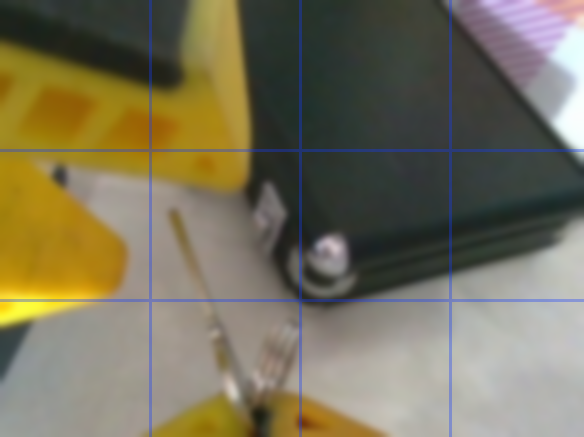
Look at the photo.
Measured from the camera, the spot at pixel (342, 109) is 34.9 cm away.
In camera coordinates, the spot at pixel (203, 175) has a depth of 8.8 cm.
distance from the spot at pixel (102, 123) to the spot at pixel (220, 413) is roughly 4.5 cm
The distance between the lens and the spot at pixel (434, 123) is 36.1 cm.
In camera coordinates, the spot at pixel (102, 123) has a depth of 6.8 cm.
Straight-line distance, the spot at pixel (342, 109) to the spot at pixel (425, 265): 10.4 cm.
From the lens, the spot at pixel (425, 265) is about 33.0 cm away.
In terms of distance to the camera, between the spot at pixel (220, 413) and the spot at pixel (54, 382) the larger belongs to the spot at pixel (54, 382).
